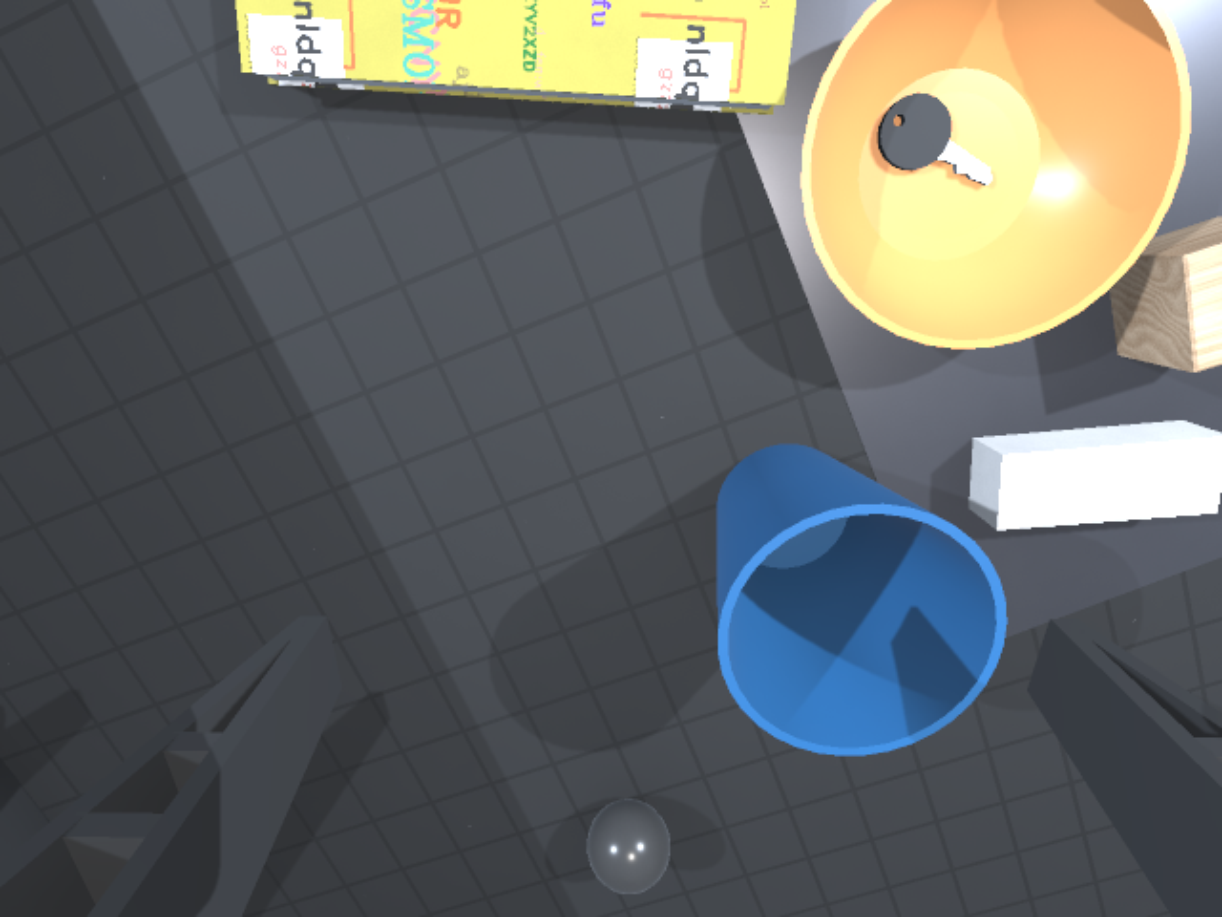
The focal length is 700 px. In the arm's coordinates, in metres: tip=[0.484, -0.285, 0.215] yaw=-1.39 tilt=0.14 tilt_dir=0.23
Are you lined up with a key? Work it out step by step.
Key: at (925, 138)
Where the gripper would land: (646, 392)
Gap right in the image ≈ 0.098 m
Gap up in the image ≈ 0.094 m
Image right, in the arm's axes = (cos(yaw), sin(yaw)) = (cos(-1.39), sin(-1.39)) = (0.180, -0.984)
Image up, in the arm's axes = (-sin(yaw), cos(yaw)) = (0.984, 0.180)
Move = gap right × image right + gap up × image up = 0.098 × (0.180, -0.984) + 0.094 × (0.984, 0.180) = (0.110, -0.080) m
Goal = tip + move = (0.484, -0.285) + (0.110, -0.080) = (0.594, -0.365) m
Length of the move = √(0.110² + (-0.080)²) = 0.136 m
Lined up (within 0.02 m)? 0.136 ≥ 0.02, so no
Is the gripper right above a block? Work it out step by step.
Block: at (1096, 474)
Where the gripper would land: (646, 392)
Gap right in the image ≈ 0.174 m
Gap up in the image ≈ -0.028 m
Image right, in the arm's axes = (cos(yaw), sin(yaw)) = (cos(-1.39), sin(-1.39)) = (0.180, -0.984)
Image up, in the arm's axes = (-sin(yaw), cos(yaw)) = (0.984, 0.180)
Move = gap right × image right + gap up × image up = 0.174 × (0.180, -0.984) + (-0.028) × (0.984, 0.180) = (0.004, -0.176) m
Goal = tip + move = (0.484, -0.285) + (0.004, -0.176) = (0.488, -0.461) m
Length of the move = √(0.004² + (-0.176)²) = 0.176 m
Lined up (within 0.02 m)? 0.176 ≥ 0.02, so no
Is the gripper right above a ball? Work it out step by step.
Ball: at (629, 847)
Where the gripper would land: (646, 392)
Gap right in the image ≈ -0.007 m
Gap up in the image ≈ -0.202 m
Image right, in the arm's axes = (cos(yaw), sin(yaw)) = (cos(-1.39), sin(-1.39)) = (0.180, -0.984)
Image up, in the arm's axes = (-sin(yaw), cos(yaw)) = (0.984, 0.180)
Move = gap right × image right + gap up × image up = -0.007 × (0.180, -0.984) + (-0.202) × (0.984, 0.180) = (-0.200, -0.029) m
Goal = tip + move = (0.484, -0.285) + (-0.200, -0.029) = (0.284, -0.314) m
Length of the move = √((-0.200)² + (-0.029)²) = 0.202 m
Lined up (within 0.02 m)? 0.202 ≥ 0.02, so no
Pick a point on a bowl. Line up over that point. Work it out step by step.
Bowl: at (1045, 140)
Where the gripper would land: (646, 392)
Gap right in the image ≈ 0.143 m
Gap up in the image ≈ 0.094 m
Image right, in the arm's axes = (cos(yaw), sin(yaw)) = (cos(-1.39), sin(-1.39)) = (0.180, -0.984)
Image up, in the arm's axes = (-sin(yaw), cos(yaw)) = (0.984, 0.180)
Move = gap right × image right + gap up × image up = 0.143 × (0.180, -0.984) + 0.094 × (0.984, 0.180) = (0.118, -0.124) m
Goal = tip + move = (0.484, -0.285) + (0.118, -0.124) = (0.602, -0.409) m
Length of the move = √(0.118² + (-0.124)²) = 0.171 m
Lined up already (within 0.02 m)? 0.171 ≥ 0.02, so no
